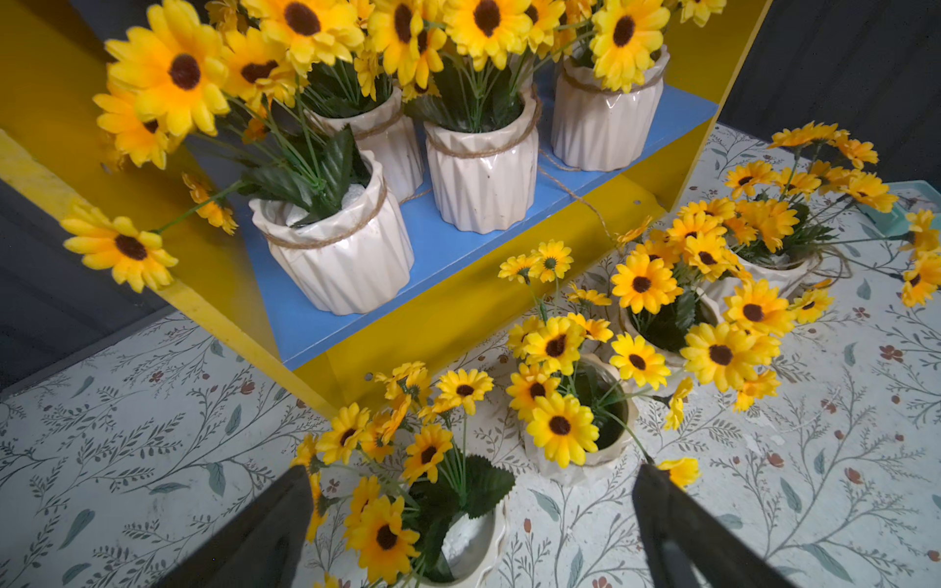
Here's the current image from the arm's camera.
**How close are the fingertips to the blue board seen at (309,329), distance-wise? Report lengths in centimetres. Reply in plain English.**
19.2 cm from the fingertips.

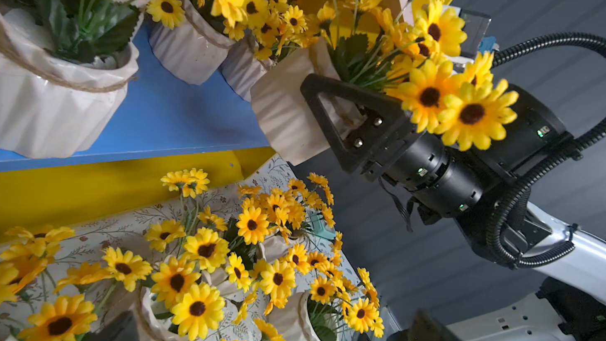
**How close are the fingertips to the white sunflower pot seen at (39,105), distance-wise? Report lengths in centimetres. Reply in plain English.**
17.0 cm from the fingertips.

